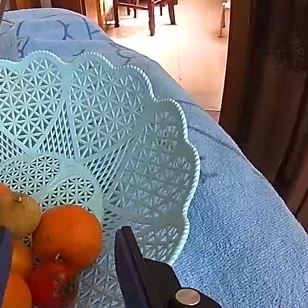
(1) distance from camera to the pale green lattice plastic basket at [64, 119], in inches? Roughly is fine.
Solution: 10 in
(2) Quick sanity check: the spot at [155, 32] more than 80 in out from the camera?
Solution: yes
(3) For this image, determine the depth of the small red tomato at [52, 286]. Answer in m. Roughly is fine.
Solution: 0.14 m
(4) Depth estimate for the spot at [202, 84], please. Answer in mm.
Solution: 1975 mm
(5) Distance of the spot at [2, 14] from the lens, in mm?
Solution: 303 mm
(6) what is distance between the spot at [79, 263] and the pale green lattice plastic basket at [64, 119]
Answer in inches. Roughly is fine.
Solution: 5 in
